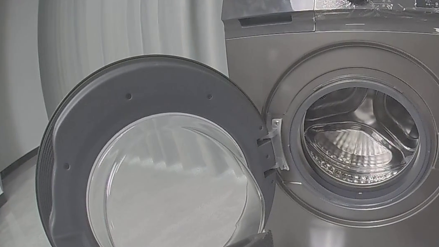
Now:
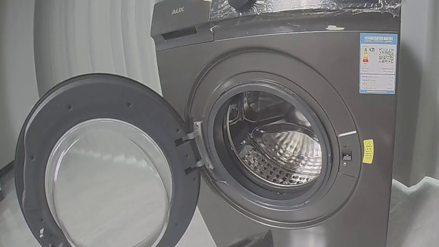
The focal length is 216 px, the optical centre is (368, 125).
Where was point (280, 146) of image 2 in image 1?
[336, 146]
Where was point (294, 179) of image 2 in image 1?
[367, 177]
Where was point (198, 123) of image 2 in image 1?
[278, 120]
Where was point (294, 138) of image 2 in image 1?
[348, 137]
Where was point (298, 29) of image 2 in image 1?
[416, 29]
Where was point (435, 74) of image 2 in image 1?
out of view
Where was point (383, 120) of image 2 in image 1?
out of view
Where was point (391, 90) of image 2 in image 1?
out of view
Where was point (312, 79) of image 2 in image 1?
[422, 78]
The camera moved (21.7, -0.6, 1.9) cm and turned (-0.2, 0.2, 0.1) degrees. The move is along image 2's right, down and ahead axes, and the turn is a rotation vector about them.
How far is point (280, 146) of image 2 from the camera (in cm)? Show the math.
Match in image 1: (336, 146)
Lens distortion: too large to triangulate
Depth ≈ 77.4 cm
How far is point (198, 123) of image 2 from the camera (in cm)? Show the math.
Match in image 1: (278, 120)
Lens distortion: too large to triangulate
Depth ≈ 45.6 cm
